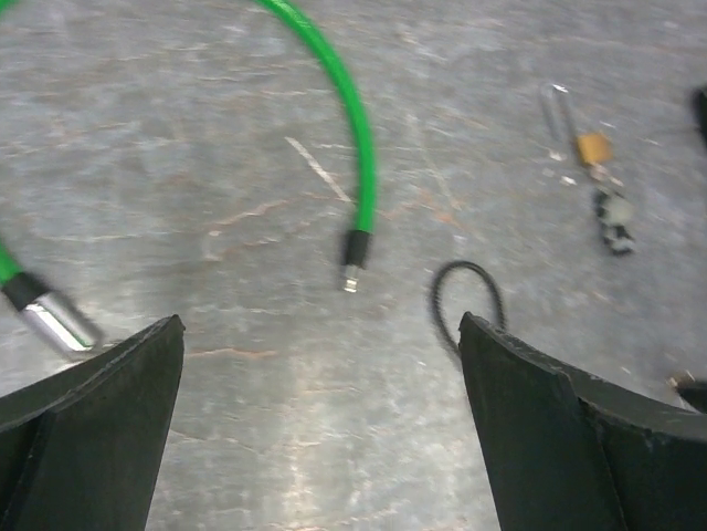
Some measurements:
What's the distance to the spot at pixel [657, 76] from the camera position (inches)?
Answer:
Roughly 19.2 inches.
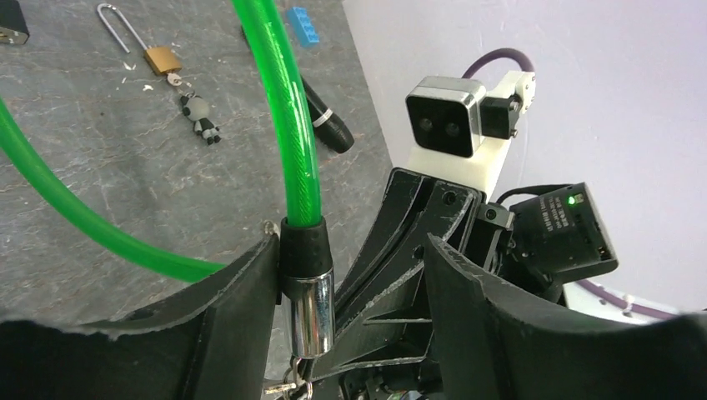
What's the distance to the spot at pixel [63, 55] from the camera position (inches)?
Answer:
Roughly 12.3 inches.
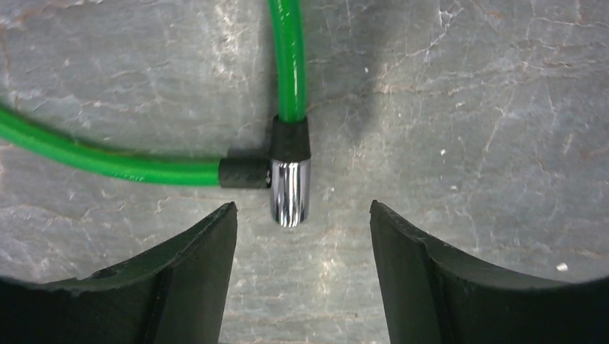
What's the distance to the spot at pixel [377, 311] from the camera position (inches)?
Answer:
Roughly 9.9 inches.
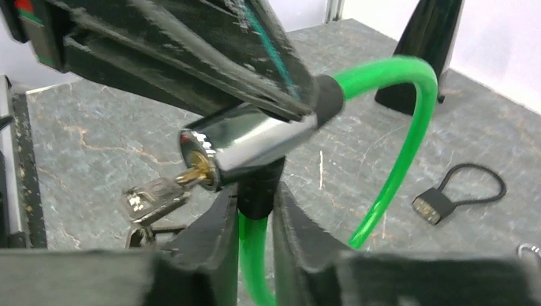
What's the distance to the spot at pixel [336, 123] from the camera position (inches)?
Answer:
Roughly 20.0 inches.
